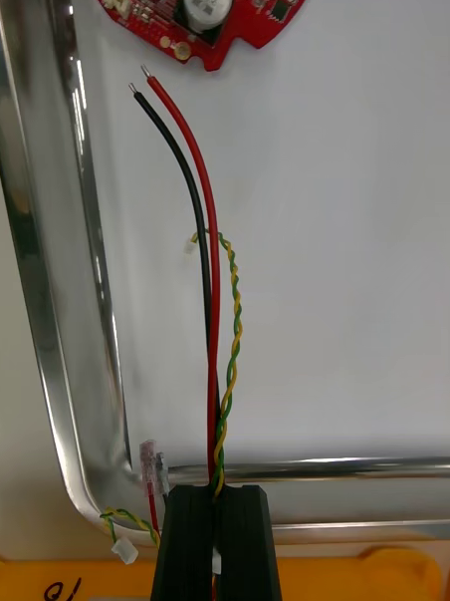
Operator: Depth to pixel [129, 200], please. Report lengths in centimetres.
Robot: 16.8 cm
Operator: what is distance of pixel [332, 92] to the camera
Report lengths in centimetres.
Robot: 15.6 cm
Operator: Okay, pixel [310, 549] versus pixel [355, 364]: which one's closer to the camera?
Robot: pixel [355, 364]
